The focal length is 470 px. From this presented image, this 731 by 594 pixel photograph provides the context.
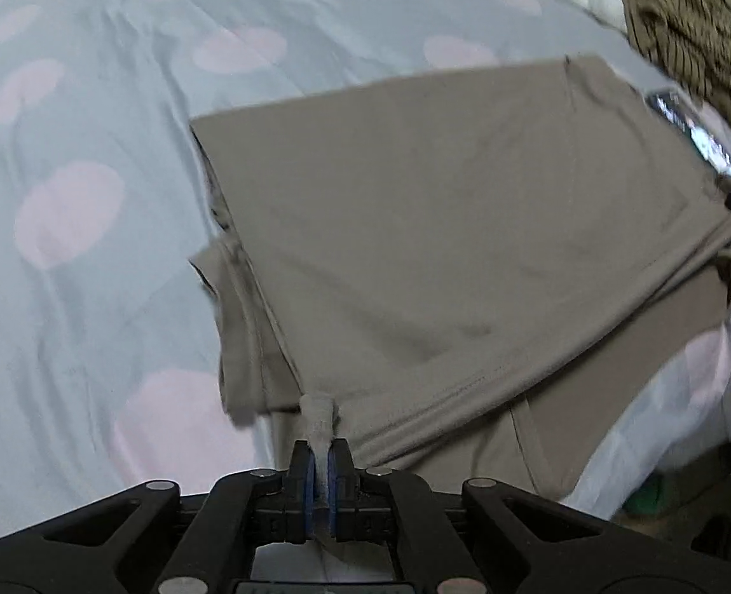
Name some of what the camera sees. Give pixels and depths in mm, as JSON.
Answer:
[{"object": "taupe garment", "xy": [449, 220], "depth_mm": 258}, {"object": "bed", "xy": [35, 124], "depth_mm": 255}]

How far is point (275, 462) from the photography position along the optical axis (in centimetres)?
19.0

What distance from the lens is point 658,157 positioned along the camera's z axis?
1.064 ft

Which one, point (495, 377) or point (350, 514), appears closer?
point (350, 514)

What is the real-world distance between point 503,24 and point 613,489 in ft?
1.370

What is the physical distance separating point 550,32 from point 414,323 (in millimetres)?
394

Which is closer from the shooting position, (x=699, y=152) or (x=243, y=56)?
(x=243, y=56)

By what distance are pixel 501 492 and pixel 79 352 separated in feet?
0.656

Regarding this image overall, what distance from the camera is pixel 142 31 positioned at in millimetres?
316

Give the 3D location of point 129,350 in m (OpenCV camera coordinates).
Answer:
(-0.112, 0.024, 0.204)

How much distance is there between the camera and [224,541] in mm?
67

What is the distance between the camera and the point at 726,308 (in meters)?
0.285

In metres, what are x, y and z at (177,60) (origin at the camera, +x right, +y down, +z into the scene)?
(-0.135, -0.180, 0.301)

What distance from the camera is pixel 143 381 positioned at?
19.9 cm

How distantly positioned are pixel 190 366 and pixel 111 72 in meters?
0.243

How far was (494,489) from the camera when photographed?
0.295 feet

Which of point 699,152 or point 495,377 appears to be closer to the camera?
point 495,377

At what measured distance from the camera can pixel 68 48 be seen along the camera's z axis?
298 millimetres
